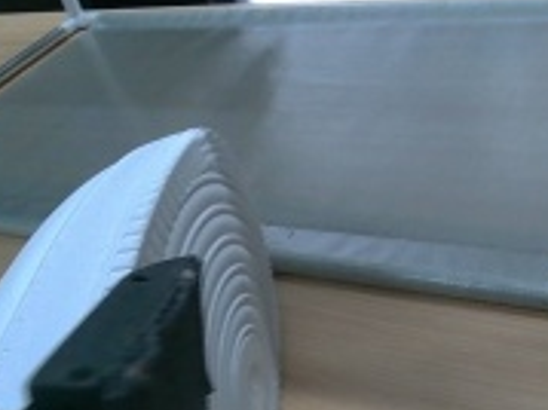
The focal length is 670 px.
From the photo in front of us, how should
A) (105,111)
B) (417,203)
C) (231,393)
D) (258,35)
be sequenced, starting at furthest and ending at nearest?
(258,35), (105,111), (417,203), (231,393)

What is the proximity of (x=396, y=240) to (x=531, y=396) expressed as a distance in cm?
9.5

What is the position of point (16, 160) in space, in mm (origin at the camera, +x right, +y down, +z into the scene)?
(-157, -26, 437)

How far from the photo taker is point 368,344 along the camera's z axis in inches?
9.78

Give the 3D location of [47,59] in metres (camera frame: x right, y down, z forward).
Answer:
(-0.176, -0.113, 0.563)

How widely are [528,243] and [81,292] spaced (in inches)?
7.32

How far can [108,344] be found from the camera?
79 millimetres

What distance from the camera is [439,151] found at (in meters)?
0.33

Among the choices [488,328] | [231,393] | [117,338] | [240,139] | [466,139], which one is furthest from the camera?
[240,139]

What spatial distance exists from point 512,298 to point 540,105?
142mm

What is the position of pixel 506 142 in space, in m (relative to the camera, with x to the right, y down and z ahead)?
(0.116, -0.031, 0.323)

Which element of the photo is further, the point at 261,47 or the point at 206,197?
the point at 261,47

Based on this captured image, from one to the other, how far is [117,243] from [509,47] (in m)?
0.32

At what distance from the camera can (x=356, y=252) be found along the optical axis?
283mm

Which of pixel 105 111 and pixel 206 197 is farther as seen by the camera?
pixel 105 111

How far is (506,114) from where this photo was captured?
34.2cm

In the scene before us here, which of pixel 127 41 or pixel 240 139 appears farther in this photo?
pixel 127 41

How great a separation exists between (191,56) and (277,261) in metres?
0.25

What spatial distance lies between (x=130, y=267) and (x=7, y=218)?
10.08 inches

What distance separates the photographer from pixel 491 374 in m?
0.22

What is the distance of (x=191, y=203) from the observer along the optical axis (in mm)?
187

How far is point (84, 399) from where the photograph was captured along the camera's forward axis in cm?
6.9

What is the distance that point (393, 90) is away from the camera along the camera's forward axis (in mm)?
390
